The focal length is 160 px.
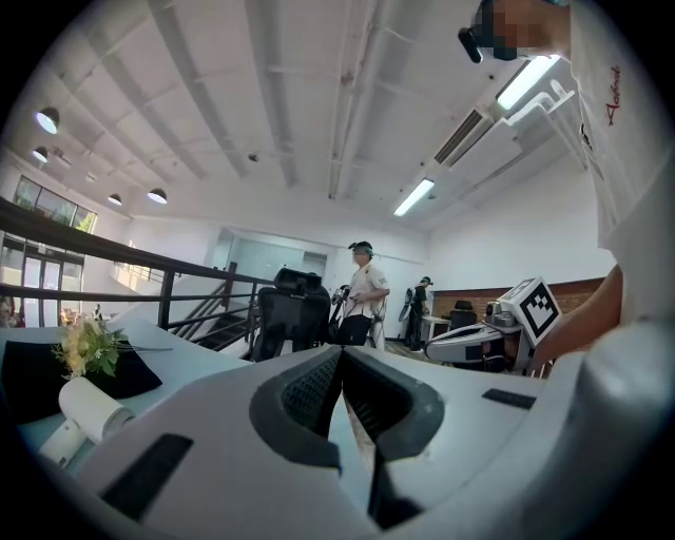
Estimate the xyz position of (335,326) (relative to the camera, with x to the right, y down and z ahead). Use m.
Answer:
(-0.054, 0.843, 2.169)

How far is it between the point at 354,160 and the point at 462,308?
3566 millimetres

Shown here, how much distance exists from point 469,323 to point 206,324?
5.109m

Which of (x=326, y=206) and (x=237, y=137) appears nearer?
(x=237, y=137)

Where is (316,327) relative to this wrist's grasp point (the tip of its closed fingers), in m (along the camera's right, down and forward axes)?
(-0.192, 0.437, 1.122)

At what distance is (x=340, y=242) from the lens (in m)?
3.867

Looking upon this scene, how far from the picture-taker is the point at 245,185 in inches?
143.86

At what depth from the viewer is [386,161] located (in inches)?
102.26

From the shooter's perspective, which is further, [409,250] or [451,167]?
[409,250]

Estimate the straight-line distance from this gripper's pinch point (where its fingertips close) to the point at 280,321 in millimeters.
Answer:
1139

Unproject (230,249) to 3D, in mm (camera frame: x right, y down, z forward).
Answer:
(-3571, -577, 4588)

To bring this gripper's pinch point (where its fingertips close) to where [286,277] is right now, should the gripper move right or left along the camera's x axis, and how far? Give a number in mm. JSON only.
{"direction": "left", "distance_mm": 372}

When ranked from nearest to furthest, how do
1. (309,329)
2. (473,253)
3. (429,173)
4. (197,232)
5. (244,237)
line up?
(309,329) < (429,173) < (473,253) < (197,232) < (244,237)

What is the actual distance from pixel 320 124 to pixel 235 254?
4.529 metres

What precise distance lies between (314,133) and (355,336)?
317.5 cm

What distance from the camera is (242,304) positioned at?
3791 millimetres

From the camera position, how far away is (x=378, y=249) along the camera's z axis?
13.051ft

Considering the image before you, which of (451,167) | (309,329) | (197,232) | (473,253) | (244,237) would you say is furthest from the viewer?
(244,237)

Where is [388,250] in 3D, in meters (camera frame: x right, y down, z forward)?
(1.272, -0.432, 4.016)

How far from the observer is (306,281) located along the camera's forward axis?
3.400ft

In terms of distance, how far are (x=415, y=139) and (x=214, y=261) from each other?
5759mm

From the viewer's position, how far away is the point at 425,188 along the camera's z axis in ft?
7.448

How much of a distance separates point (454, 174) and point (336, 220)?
2716mm

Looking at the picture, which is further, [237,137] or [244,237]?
[244,237]

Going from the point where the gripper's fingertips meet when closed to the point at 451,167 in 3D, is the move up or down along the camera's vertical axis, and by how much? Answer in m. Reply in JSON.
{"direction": "up", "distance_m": 1.376}

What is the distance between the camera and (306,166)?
3.159 metres

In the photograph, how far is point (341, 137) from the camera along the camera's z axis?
2.127 meters
